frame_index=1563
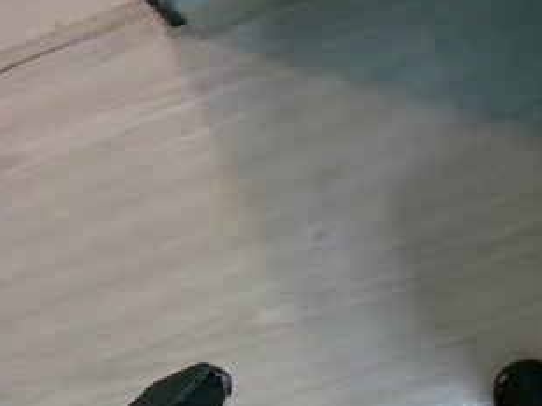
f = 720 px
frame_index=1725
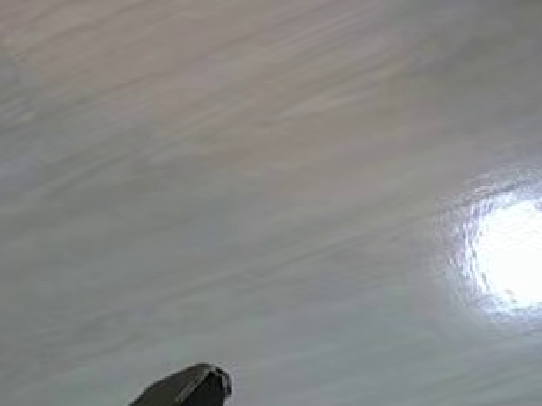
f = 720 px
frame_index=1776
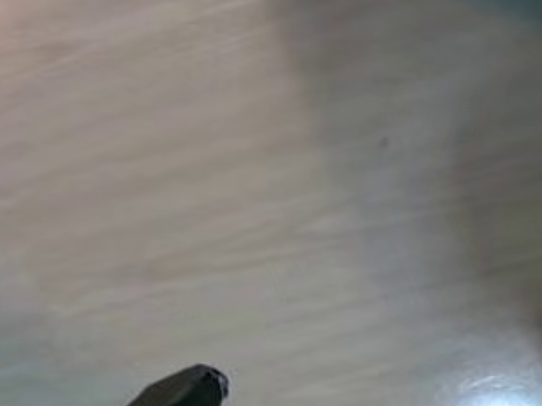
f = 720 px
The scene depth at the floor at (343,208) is 639 millimetres.
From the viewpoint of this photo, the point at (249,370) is 651 millimetres away.
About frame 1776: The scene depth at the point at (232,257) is 657 millimetres.
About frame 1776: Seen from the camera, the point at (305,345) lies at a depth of 641 millimetres.
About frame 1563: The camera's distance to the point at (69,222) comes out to 689 millimetres.
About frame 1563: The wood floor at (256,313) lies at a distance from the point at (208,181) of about 126 millimetres.
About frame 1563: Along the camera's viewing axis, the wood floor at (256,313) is 643 millimetres out.
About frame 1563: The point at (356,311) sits 626 millimetres from the camera.
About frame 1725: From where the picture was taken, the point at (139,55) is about 609 millimetres away.
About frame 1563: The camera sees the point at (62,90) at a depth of 706 millimetres.
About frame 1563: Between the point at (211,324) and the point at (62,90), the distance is 256 millimetres.
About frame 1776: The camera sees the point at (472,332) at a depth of 614 millimetres.
